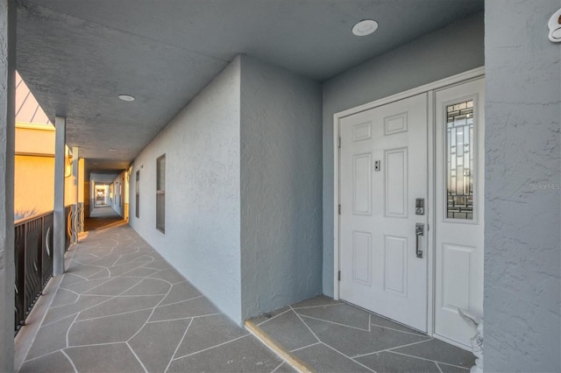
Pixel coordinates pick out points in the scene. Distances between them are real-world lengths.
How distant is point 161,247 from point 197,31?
4314mm

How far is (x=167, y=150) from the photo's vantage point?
491cm

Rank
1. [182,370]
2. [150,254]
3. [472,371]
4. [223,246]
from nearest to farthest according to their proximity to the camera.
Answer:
[472,371], [182,370], [223,246], [150,254]

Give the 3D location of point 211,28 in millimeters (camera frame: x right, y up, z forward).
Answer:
(-543, 1249, 2102)

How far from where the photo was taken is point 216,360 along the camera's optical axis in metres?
1.98

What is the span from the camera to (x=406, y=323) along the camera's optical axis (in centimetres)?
235

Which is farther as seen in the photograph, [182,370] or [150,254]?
[150,254]

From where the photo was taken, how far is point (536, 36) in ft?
3.29

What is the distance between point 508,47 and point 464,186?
4.07 feet

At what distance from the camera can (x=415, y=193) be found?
231 cm

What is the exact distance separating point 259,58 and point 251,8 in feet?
2.27

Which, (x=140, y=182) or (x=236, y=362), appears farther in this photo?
(x=140, y=182)

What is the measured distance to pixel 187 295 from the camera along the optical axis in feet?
10.7

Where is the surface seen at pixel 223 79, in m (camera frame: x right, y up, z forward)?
(-0.59, 1.12, 2.78)

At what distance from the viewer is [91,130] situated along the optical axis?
5270mm

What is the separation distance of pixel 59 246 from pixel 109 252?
1.48 metres

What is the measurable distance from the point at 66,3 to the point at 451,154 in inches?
119

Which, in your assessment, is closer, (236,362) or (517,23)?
(517,23)

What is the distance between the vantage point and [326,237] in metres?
3.04

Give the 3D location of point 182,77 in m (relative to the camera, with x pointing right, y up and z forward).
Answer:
(-1.09, 1.21, 2.96)

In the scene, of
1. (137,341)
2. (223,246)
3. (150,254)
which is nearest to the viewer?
(137,341)

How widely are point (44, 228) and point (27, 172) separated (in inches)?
260

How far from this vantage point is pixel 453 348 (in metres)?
2.02
